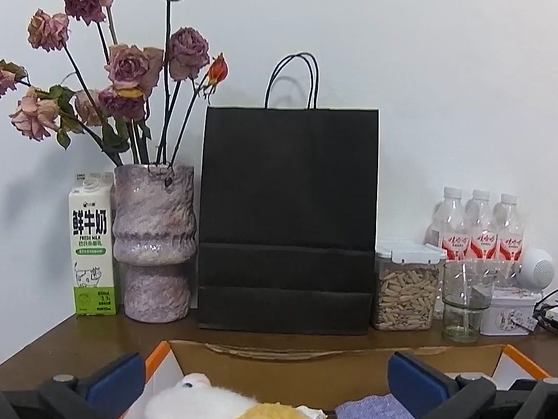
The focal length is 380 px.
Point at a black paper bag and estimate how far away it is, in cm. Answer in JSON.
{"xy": [289, 220], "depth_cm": 53.2}
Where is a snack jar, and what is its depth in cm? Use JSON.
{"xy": [406, 289], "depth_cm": 54.0}
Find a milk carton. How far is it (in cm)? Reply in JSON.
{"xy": [93, 251], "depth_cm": 56.7}
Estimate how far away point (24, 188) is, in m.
0.655
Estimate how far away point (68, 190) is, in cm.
65.0
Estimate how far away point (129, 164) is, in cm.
51.5
